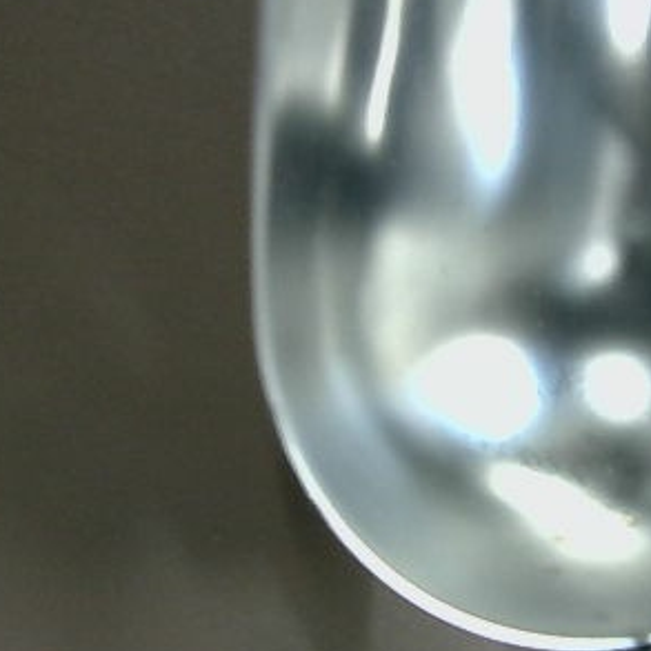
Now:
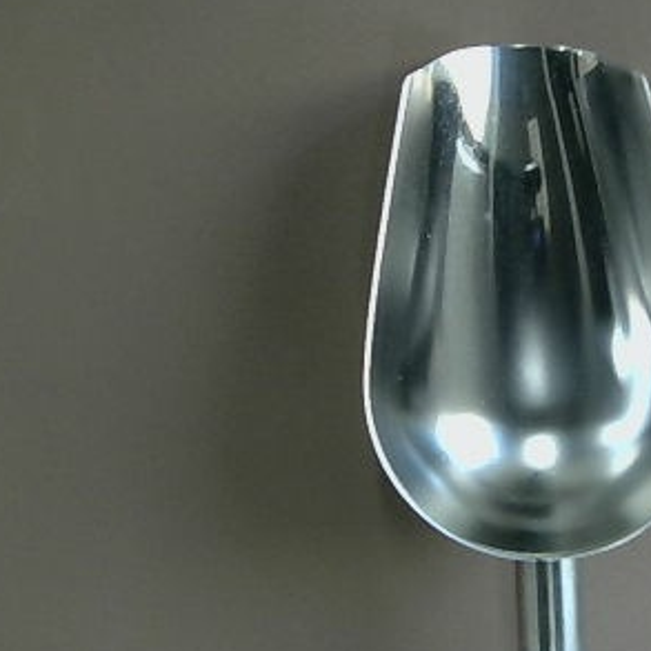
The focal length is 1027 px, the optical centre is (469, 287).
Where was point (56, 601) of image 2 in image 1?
out of view
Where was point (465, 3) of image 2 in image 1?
out of view
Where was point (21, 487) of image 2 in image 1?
out of view
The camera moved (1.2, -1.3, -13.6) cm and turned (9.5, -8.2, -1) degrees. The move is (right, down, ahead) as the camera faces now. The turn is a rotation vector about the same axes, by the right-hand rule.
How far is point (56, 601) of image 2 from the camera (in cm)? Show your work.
Same point in image 1: out of view, so can't triangulate
Depth ≈ 29.9 cm
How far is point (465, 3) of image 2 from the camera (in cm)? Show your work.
Same point in image 1: out of view, so can't triangulate
Depth ≈ 28.2 cm
